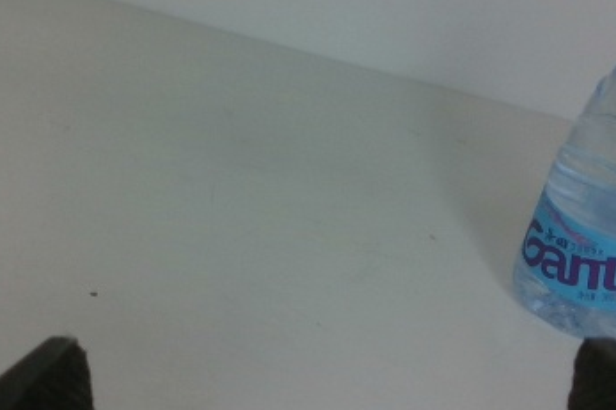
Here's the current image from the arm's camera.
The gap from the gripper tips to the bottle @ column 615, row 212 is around 0.273 m.
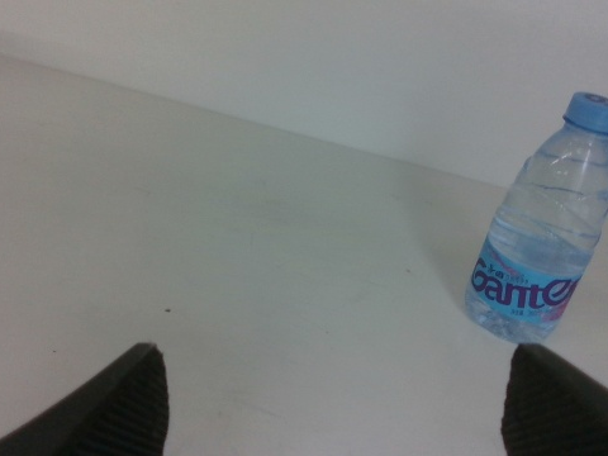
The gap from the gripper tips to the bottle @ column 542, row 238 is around 0.273 m.
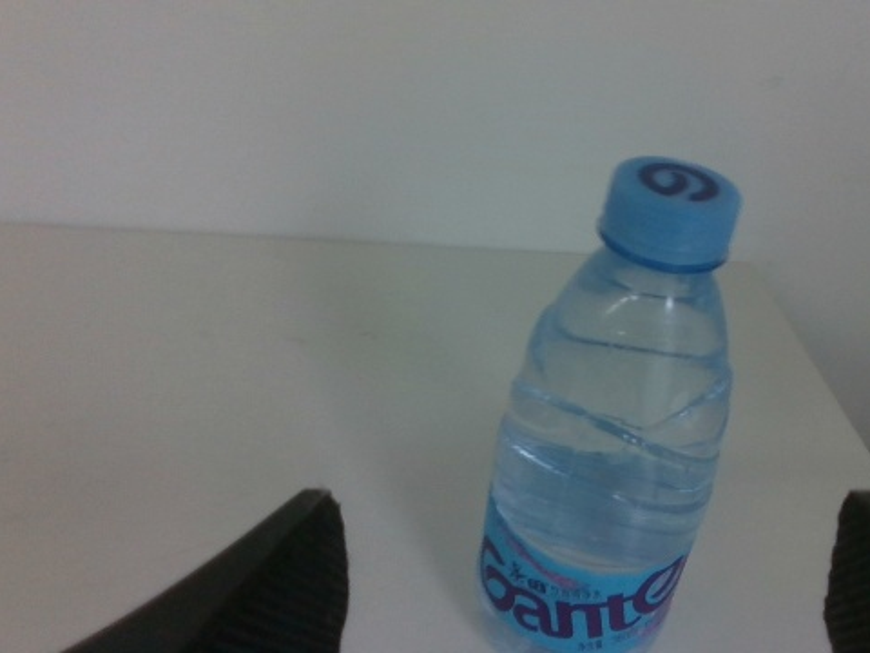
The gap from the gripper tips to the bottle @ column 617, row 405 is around 0.088 m.
